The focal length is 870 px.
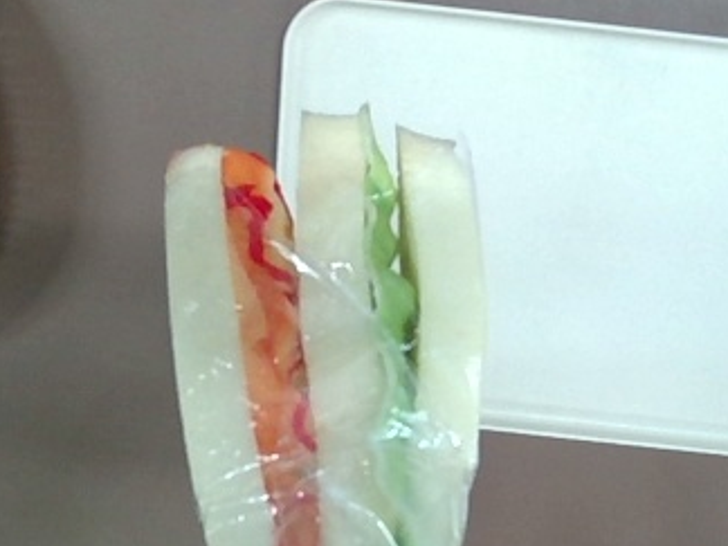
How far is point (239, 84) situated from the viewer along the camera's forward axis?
0.557 m

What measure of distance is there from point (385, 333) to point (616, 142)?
431 mm

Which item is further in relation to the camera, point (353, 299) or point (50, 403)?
point (50, 403)

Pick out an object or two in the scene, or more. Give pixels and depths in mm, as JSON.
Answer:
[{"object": "wrapped sandwich", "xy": [326, 452], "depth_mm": 138}]

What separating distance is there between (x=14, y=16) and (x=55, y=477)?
12.29 inches

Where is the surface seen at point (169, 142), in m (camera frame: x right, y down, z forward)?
(-0.123, -0.082, 0.569)

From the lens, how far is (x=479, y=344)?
0.148m

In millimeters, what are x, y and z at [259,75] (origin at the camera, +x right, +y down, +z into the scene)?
(-64, -122, 554)

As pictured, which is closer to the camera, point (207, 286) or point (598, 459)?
point (207, 286)

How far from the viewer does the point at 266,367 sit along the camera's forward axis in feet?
0.474

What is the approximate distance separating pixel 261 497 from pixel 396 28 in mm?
442

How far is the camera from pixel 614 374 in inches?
22.56

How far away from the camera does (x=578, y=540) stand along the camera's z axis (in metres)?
0.604

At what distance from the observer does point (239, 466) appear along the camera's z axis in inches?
5.46

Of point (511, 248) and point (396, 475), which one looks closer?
point (396, 475)

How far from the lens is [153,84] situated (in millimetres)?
562

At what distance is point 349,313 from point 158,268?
460 mm

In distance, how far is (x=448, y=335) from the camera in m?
0.148
